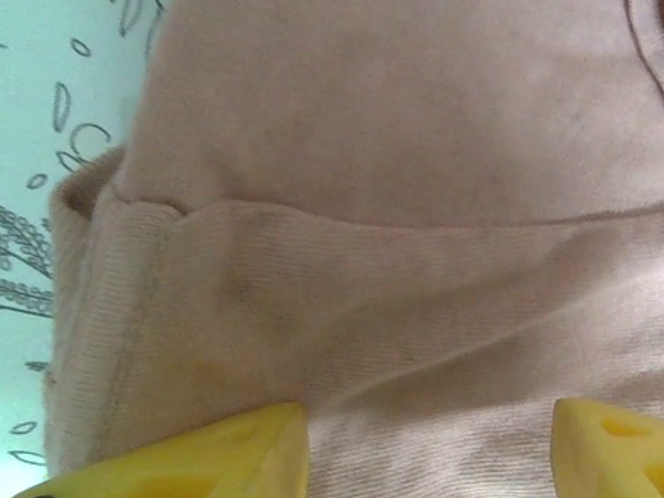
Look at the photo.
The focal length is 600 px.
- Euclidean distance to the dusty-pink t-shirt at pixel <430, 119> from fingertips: 5 cm.
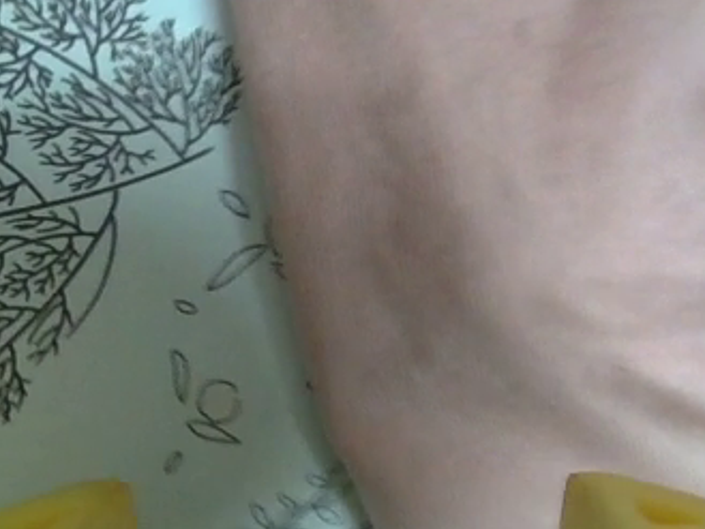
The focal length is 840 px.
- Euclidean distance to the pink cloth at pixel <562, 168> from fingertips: 6 cm.
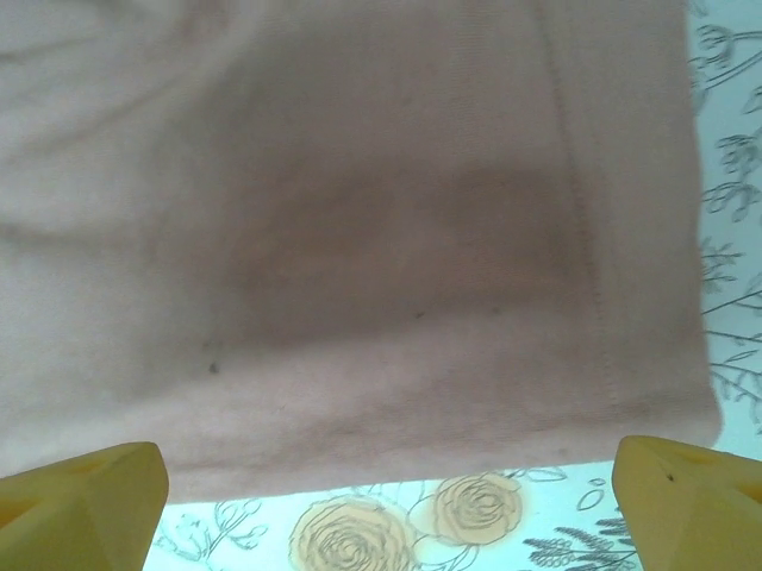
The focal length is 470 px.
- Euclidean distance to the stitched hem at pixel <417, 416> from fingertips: 4 cm.
